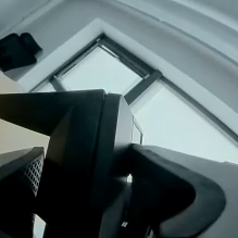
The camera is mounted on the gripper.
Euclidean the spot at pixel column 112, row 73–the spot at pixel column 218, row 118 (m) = 1.16
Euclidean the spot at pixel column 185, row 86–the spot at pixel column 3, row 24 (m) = 2.55
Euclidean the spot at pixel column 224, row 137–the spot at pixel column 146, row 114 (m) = 0.75
